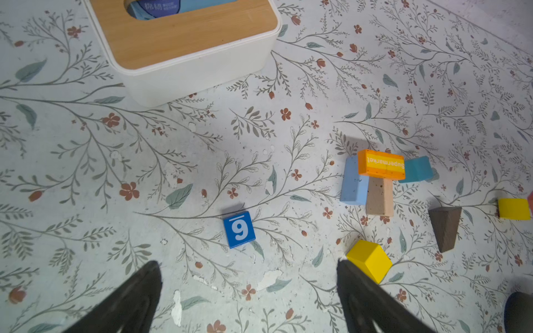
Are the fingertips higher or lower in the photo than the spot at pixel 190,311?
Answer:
higher
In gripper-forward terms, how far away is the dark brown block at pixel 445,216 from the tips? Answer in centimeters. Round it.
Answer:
14
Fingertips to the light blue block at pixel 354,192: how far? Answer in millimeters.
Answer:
193
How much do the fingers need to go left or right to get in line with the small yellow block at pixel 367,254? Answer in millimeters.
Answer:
right: 139
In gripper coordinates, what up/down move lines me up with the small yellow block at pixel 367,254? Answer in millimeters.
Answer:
down: 100
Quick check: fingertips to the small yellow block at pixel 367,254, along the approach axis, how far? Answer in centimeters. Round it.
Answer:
9
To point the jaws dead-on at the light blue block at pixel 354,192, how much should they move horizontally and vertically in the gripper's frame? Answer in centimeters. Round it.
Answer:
right: 13, down: 5
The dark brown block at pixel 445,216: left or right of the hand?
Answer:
right
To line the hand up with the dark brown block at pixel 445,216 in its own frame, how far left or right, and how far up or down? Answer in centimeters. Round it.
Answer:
right: 28, down: 9
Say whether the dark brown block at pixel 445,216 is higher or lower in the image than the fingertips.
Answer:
higher
